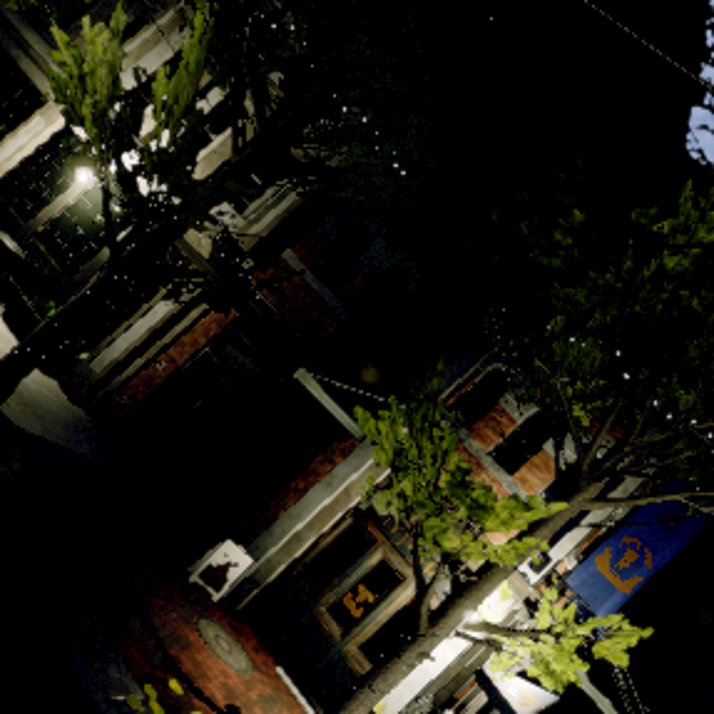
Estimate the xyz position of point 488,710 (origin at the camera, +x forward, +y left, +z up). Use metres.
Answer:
(20.79, -3.71, -9.78)

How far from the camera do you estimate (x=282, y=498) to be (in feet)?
40.4

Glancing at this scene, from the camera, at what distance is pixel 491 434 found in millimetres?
11744

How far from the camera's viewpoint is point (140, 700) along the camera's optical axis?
745 cm

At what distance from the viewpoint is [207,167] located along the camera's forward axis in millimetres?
14627

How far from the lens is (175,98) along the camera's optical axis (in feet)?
31.6

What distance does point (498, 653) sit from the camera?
8828 mm

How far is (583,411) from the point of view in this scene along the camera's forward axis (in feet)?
28.9

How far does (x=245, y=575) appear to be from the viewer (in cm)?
1192

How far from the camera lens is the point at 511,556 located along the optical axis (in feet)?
23.1
